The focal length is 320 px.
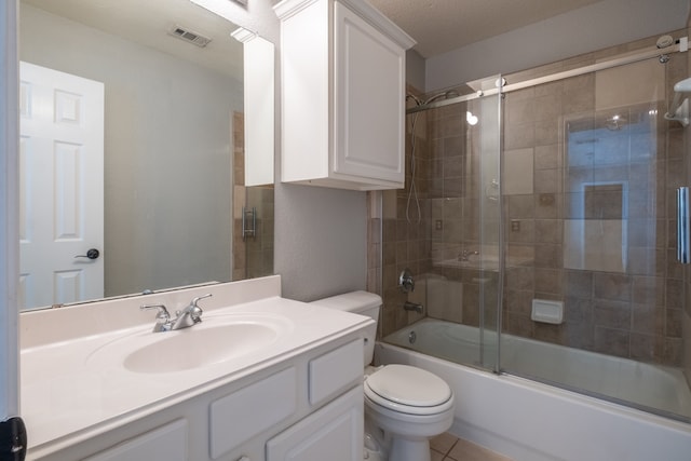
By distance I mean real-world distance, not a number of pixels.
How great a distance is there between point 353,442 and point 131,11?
1.58m

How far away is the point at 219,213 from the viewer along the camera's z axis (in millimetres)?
1304

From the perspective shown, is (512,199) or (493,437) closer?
(493,437)

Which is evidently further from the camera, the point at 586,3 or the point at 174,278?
the point at 586,3

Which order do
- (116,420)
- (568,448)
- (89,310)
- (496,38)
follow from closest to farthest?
1. (116,420)
2. (89,310)
3. (568,448)
4. (496,38)

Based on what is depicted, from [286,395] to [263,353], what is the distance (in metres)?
0.13

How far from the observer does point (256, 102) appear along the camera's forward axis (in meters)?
1.40

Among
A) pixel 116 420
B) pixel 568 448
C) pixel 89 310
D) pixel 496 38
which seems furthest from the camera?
pixel 496 38

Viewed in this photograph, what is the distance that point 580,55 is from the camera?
78.0 inches

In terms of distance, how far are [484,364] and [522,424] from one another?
1.04 ft

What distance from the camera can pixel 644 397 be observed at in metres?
1.56

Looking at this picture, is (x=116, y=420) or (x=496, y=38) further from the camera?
(x=496, y=38)

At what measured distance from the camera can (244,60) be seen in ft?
4.47

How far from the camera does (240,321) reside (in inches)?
43.9

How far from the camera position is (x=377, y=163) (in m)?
1.53

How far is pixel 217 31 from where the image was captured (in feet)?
4.19

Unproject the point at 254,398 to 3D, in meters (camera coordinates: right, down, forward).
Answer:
(-0.21, 0.39, 0.74)

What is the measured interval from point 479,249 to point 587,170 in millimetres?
823

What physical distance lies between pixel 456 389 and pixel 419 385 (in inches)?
17.5

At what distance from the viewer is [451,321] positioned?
2.30 meters

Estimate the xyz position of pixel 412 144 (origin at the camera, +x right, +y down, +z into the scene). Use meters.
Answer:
(0.48, -0.61, 2.28)

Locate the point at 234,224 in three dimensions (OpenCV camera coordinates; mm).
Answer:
(-461, -27, 1345)

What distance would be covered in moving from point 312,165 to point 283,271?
52 cm
